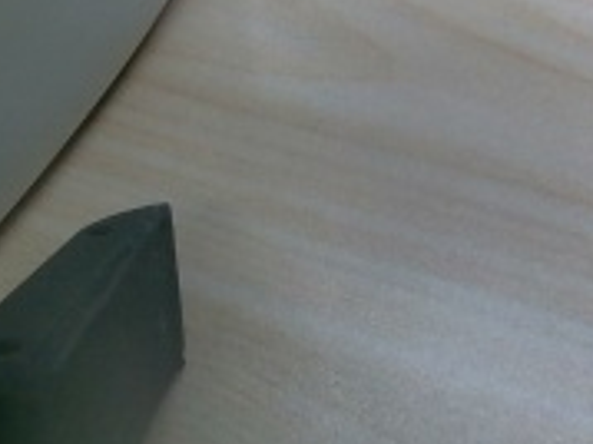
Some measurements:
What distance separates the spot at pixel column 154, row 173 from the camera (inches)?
5.9 in

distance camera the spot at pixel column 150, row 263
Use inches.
3.7 in

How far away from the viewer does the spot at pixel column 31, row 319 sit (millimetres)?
76 mm

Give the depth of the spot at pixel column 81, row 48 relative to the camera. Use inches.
6.0 in

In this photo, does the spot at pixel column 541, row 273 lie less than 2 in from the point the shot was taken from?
no

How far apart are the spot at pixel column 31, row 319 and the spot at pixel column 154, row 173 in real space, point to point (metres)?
0.078 m

